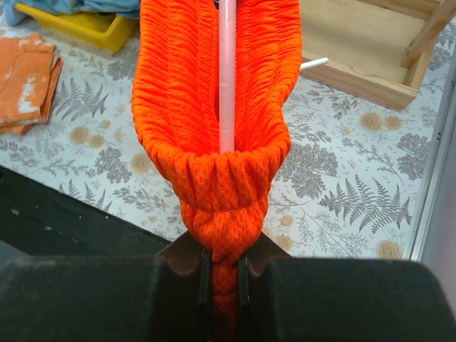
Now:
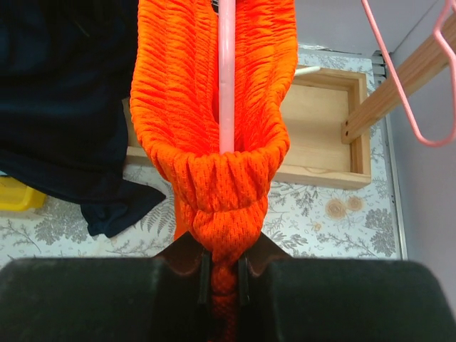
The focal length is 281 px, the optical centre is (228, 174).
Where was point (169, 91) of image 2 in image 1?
moved
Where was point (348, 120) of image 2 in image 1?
[413, 41]
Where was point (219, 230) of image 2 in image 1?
moved
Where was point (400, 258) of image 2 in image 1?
[425, 186]
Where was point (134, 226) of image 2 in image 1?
hidden
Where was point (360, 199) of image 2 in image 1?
[401, 121]
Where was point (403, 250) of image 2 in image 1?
[433, 180]
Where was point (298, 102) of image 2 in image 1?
[366, 20]
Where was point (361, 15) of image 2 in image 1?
out of view
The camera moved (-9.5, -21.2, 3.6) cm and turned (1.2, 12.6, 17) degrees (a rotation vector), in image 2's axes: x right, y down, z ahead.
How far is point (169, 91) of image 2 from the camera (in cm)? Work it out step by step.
Same point in image 1: it moved, so can't triangulate
Depth by eye ≈ 11.8 cm
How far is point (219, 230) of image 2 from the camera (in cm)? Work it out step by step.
Same point in image 1: it moved, so can't triangulate
Depth by eye ≈ 8.6 cm
